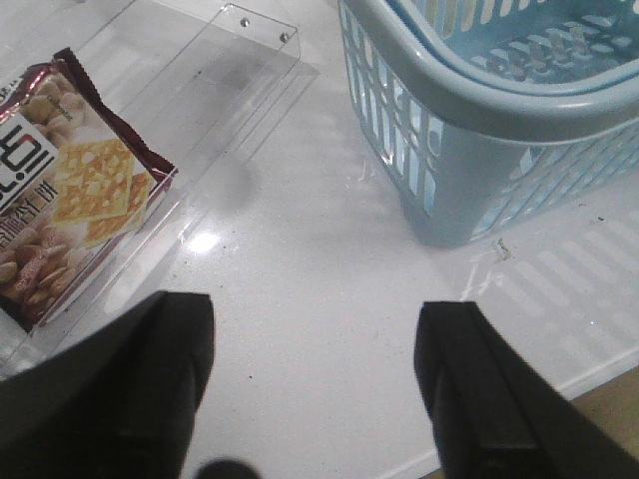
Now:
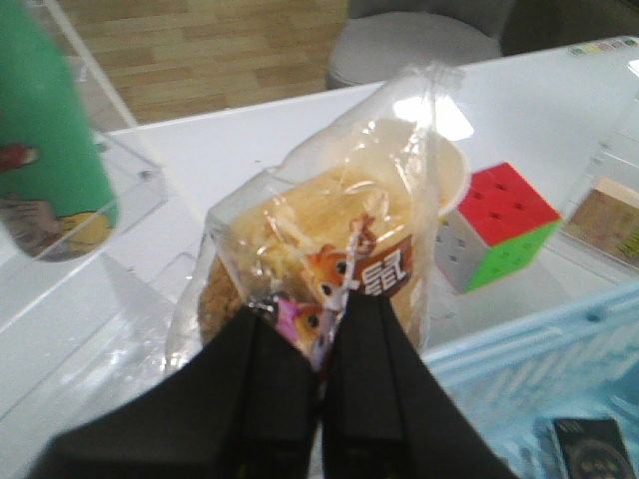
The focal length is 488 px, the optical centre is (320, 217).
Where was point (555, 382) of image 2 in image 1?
out of view
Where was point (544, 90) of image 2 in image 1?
out of view
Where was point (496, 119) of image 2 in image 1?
out of view
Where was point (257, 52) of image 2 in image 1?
out of view
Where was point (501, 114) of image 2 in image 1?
out of view
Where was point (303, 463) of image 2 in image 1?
on the gripper
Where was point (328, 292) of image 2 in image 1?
out of view
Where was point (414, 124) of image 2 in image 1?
out of view
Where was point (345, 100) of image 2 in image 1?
out of view
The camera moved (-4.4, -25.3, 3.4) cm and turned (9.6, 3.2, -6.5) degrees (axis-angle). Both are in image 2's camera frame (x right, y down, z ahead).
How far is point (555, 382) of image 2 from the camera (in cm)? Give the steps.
Match in image 1: out of view, so can't triangulate
Depth ~ 38.5 cm
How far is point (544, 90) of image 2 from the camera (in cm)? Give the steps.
Match in image 1: out of view, so can't triangulate
Depth ~ 77.1 cm
